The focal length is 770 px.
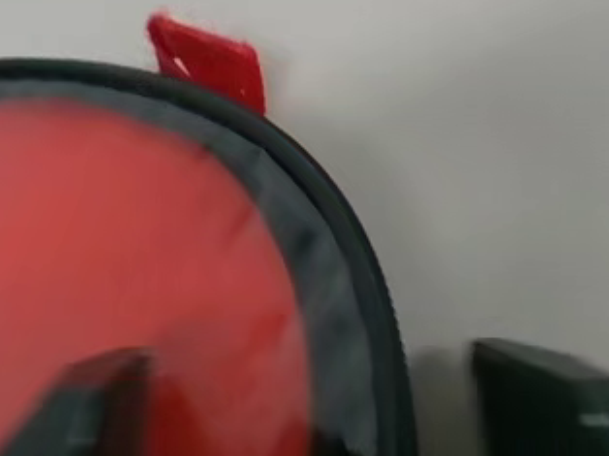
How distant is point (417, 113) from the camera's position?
140mm

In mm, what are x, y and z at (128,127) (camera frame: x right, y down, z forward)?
(-31, -18, 132)

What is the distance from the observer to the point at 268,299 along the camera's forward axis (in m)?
0.106

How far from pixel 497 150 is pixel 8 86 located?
9.3 centimetres

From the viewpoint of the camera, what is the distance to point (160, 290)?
0.114 m

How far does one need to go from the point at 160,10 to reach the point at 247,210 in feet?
0.259

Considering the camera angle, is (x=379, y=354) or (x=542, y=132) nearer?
(x=379, y=354)

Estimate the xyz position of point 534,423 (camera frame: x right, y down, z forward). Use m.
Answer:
(0.025, 0.021, 0.084)

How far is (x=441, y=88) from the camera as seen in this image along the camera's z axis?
0.466 ft

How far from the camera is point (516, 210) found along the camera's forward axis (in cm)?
12.4

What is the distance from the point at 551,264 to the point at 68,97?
8.9 centimetres

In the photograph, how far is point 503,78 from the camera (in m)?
0.139

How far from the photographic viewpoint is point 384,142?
0.456ft

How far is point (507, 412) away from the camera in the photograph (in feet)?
0.295

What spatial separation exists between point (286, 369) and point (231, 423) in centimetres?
1.0

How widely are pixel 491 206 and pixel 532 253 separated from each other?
0.035 ft

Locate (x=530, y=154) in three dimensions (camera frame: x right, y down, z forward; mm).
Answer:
(36, -12, 129)

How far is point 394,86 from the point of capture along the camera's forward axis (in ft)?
0.477

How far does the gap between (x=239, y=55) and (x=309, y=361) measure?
67 millimetres

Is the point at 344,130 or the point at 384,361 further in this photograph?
the point at 344,130
